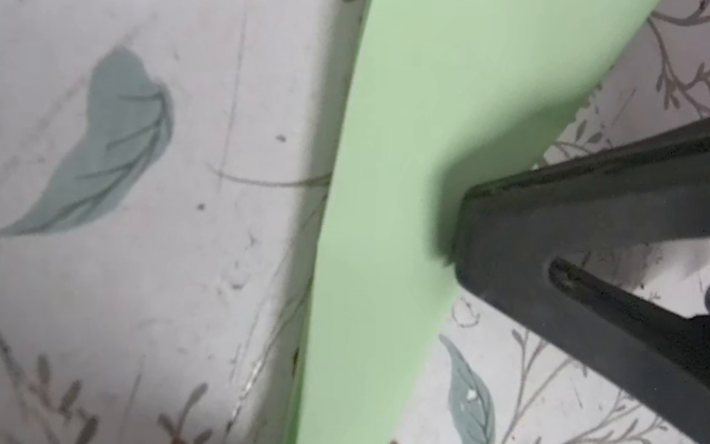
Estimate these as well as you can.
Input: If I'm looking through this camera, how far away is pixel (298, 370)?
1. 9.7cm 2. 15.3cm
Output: 1
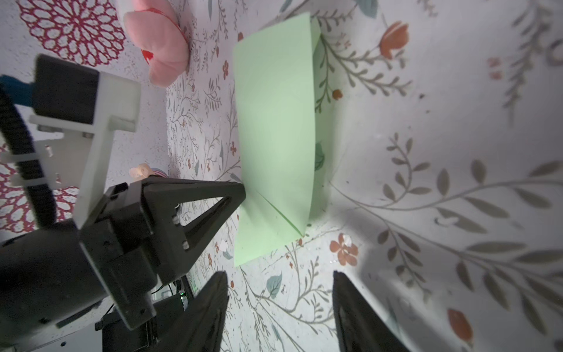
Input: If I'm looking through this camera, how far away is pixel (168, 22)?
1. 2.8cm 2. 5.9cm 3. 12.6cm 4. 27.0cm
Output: 4
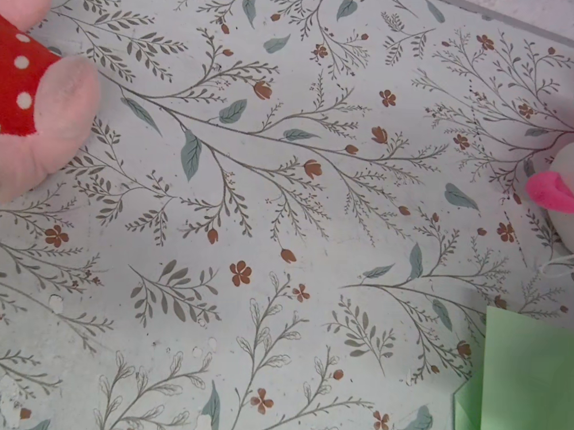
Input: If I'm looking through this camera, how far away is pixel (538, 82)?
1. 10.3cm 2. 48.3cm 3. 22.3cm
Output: 2
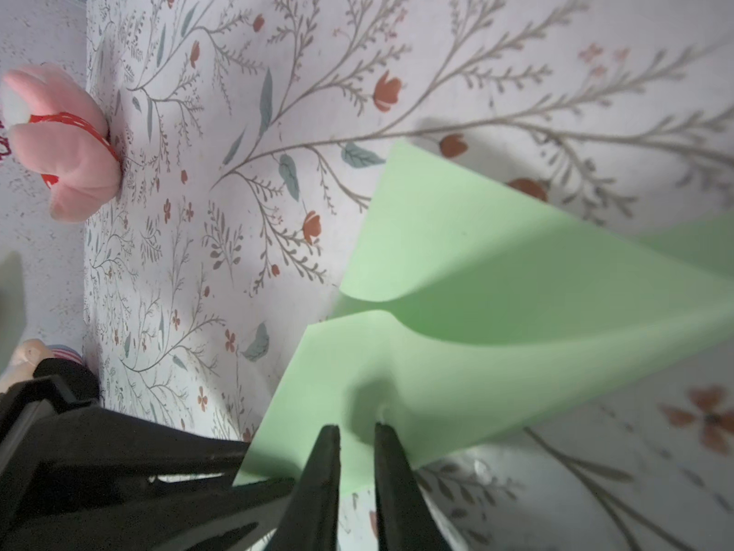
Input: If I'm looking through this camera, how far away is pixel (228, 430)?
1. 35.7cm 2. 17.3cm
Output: 2
